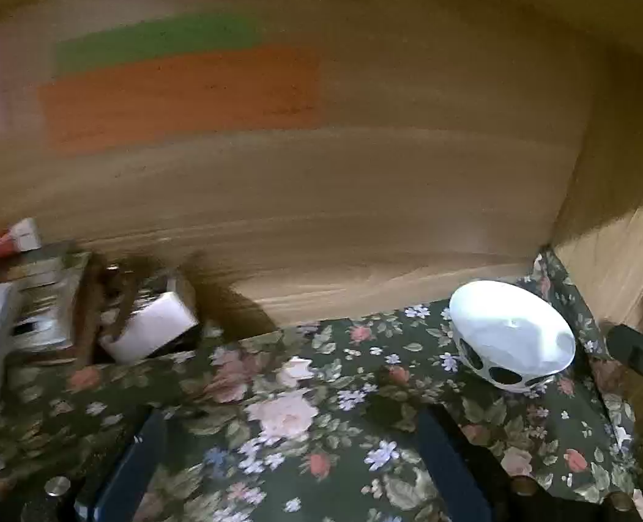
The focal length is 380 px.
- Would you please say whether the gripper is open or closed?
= The gripper is open.
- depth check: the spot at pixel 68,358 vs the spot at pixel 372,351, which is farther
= spot at pixel 372,351
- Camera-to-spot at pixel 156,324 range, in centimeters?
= 24.8
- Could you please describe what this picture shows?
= A robot gripper reaches over a dark green flowery cloth with a black-spotted white bowl on the right, some small boxes and other items on the left, and a wooden panel behind bearing green and orange patches.
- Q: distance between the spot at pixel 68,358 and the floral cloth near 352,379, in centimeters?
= 24.1
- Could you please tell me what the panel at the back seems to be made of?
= Wood, or a wood-look material
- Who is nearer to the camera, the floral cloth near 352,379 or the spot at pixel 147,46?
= spot at pixel 147,46
